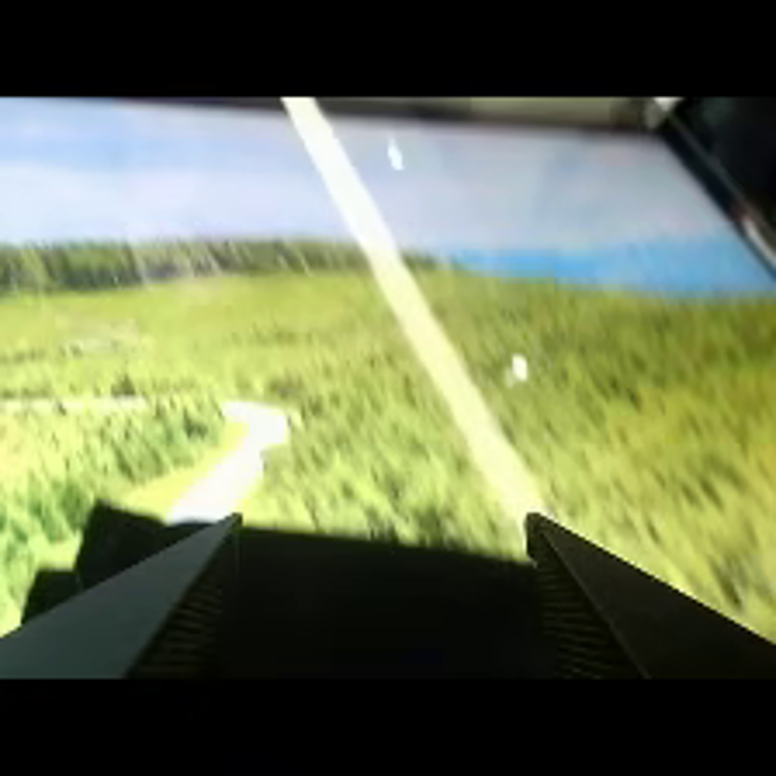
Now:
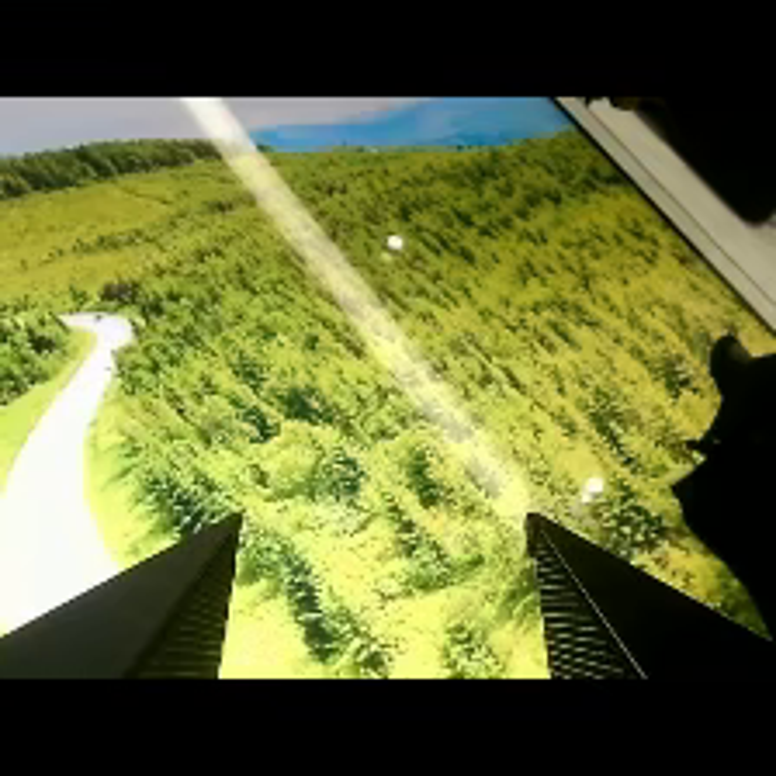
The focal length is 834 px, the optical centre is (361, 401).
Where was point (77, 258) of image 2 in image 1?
[250, 347]
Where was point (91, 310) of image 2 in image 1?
[252, 401]
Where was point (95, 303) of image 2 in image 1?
[257, 394]
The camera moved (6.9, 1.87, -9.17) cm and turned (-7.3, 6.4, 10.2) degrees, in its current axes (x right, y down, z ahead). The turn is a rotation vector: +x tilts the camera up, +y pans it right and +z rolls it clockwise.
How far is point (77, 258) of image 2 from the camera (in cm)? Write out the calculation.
Match in image 1: (250, 347)
Lens distortion: small
With the camera's turn undone = (250, 347) rotated by (7.3, -6.4, -10.2) degrees = (133, 267)
Shift in x = 133 - 77 = 56 px
Pixels from centre = 133 - 361 = -228 px
Depth = (focal length × move right - pixels from centre × move ahead) / shift = (834 × 6.9 - (-228) × (-9.17)) / 56 = (5754.6 - 2090.76) / 56 = 3663.84 / 56 = 65.4 cm
